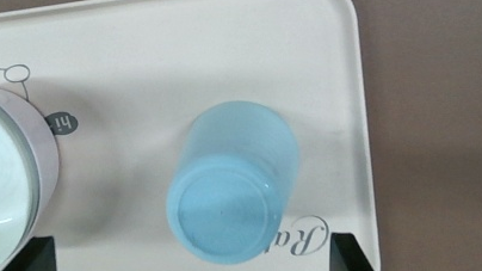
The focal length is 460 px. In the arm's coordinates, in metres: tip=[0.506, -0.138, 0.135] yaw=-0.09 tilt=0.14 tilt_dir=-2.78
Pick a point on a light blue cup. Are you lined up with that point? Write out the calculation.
Light blue cup: pixel (233, 183)
Spot straight below the gripper: (217, 183)
Error right in the picture ≈ 0.007 m
Error up in the picture ≈ 0.000 m
Picture right, in the arm's axes = (cos(yaw), sin(yaw)) = (cos(-0.09), sin(-0.09)) = (0.996, -0.090)
Picture up, in the arm's axes = (-sin(yaw), cos(yaw)) = (0.090, 0.996)
Move = error right × picture right + error up × picture up = 0.007 × (0.996, -0.090) + 0.000 × (0.090, 0.996) = (0.007, -0.001) m
Target = tip + move = (0.506, -0.138) + (0.007, -0.001) = (0.513, -0.139) m
Length of the move = √(0.007² + (-0.001)²) = 0.007 m
Lined up (within 0.02 m)? 0.007 < 0.02, so yes
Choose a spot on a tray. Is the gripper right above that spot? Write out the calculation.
Tray: pixel (121, 69)
Spot straight below the gripper: (217, 183)
Error right in the picture ≈ -0.075 m
Error up in the picture ≈ 0.040 m
Picture right, in the arm's axes = (cos(yaw), sin(yaw)) = (cos(-0.09), sin(-0.09)) = (0.996, -0.090)
Picture up, in the arm's axes = (-sin(yaw), cos(yaw)) = (0.090, 0.996)
Move = error right × picture right + error up × picture up = -0.075 × (0.996, -0.090) + 0.040 × (0.090, 0.996) = (-0.071, 0.047) m
Target = tip + move = (0.506, -0.138) + (-0.071, 0.047) = (0.435, -0.091) m
Length of the move = √((-0.071)² + 0.047²) = 0.085 m
Lined up (within 0.02 m)? 0.085 ≥ 0.02, so no
